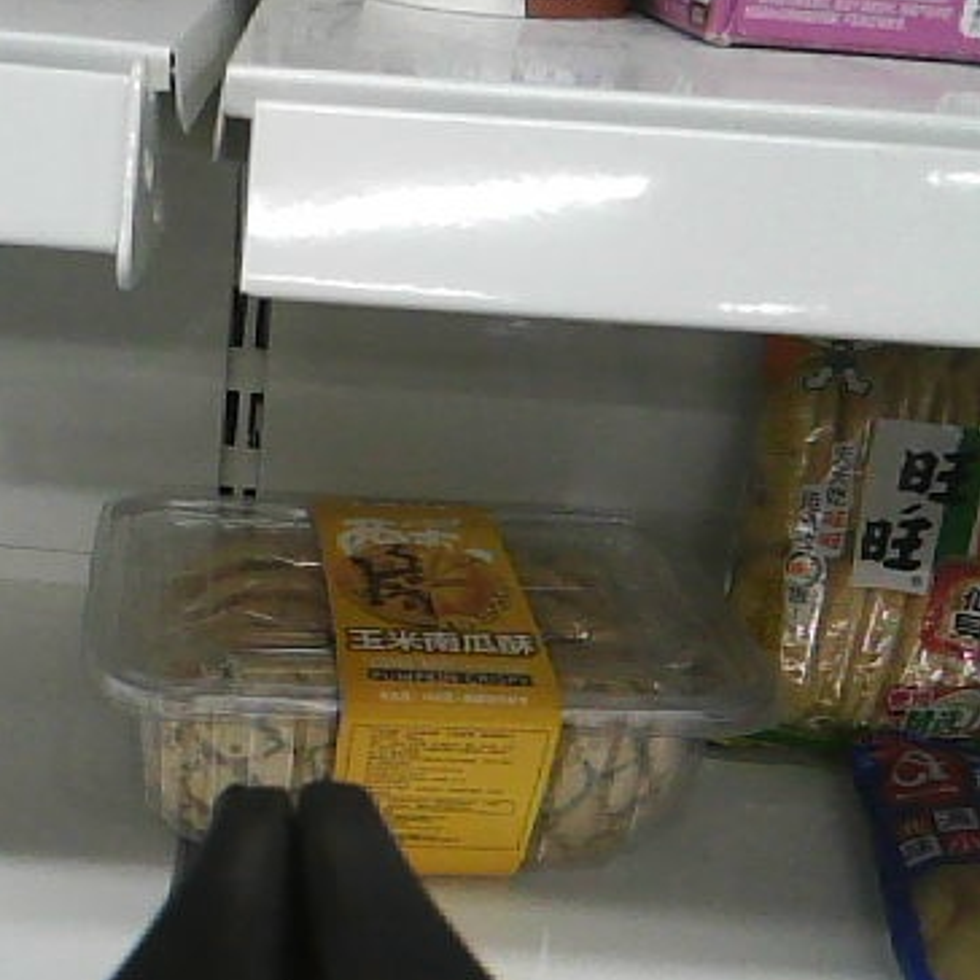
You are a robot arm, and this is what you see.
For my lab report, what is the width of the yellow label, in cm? 7.4cm
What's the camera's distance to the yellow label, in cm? 43.6cm
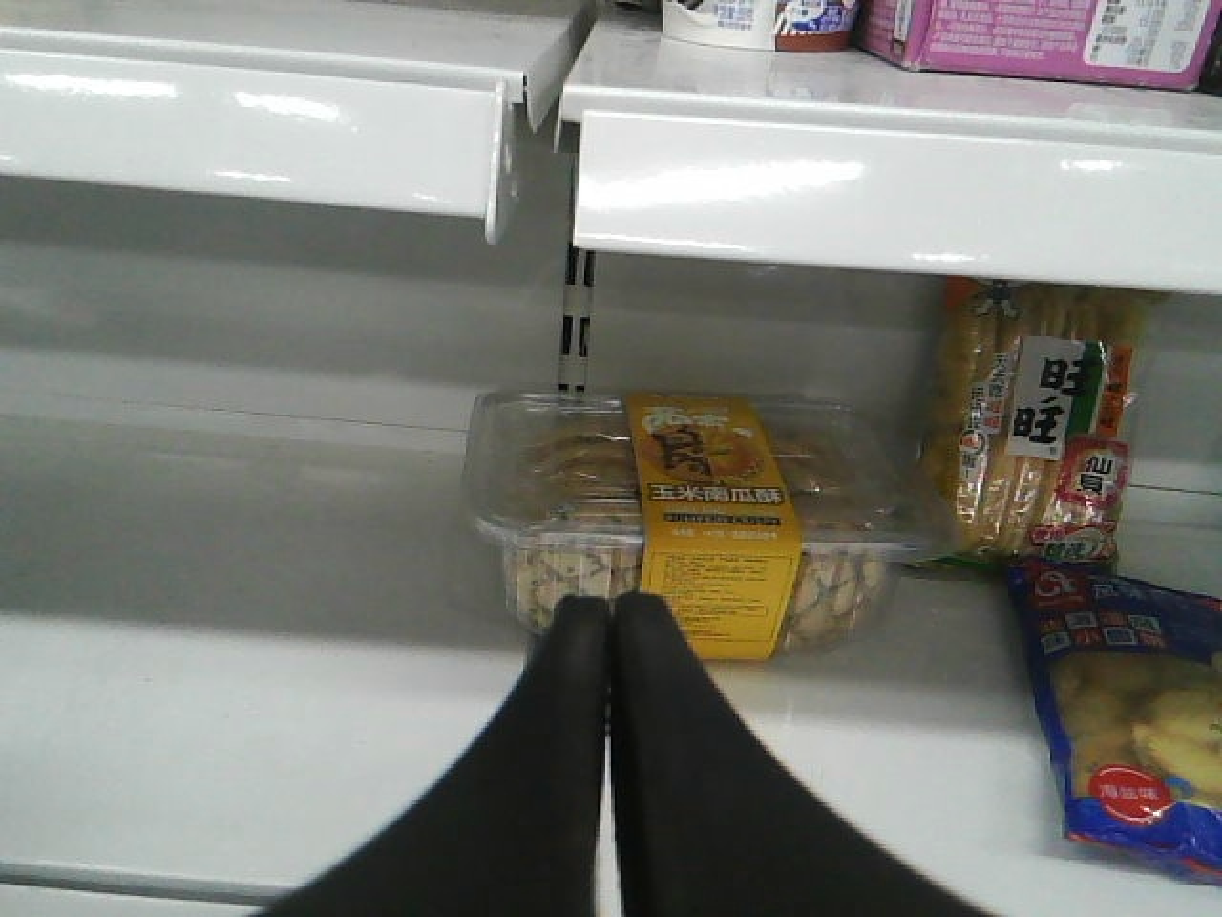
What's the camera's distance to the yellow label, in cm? 43.7cm
